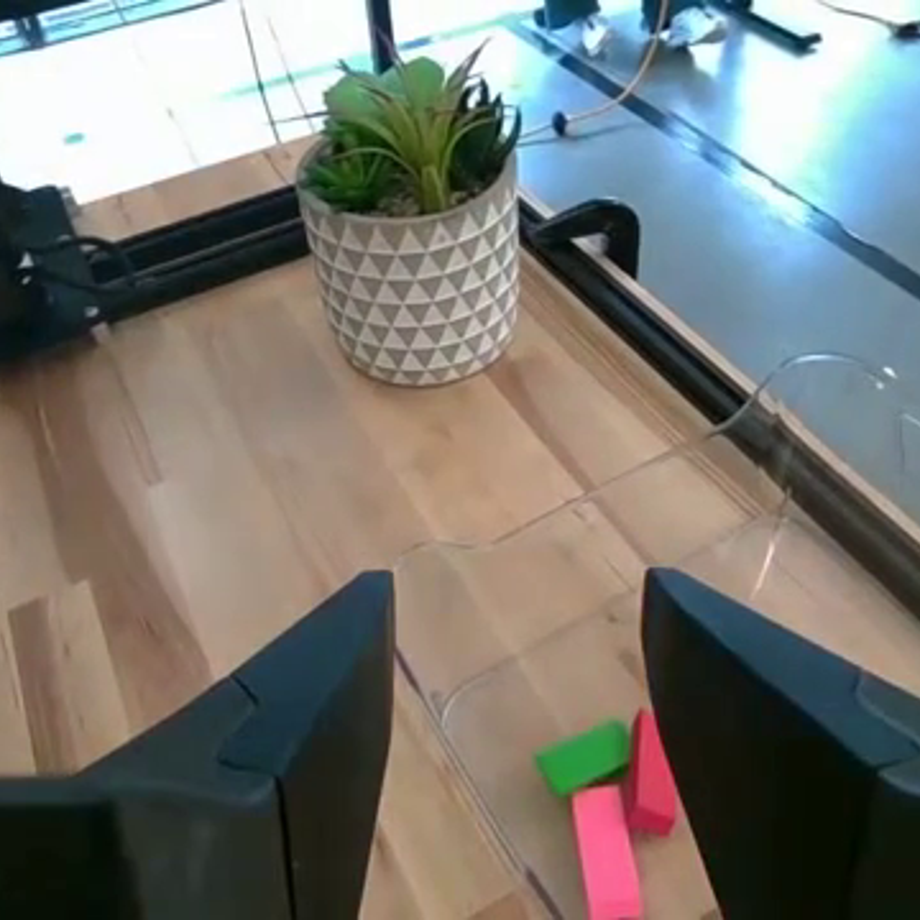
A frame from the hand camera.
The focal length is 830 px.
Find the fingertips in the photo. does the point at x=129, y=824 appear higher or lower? Lower
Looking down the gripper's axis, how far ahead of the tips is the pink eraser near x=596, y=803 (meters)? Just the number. 0.185
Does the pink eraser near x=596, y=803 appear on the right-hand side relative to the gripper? Yes
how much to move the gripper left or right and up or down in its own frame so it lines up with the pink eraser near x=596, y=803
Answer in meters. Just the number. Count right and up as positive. (0.052, -0.205)
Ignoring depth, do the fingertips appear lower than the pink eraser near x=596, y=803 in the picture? No
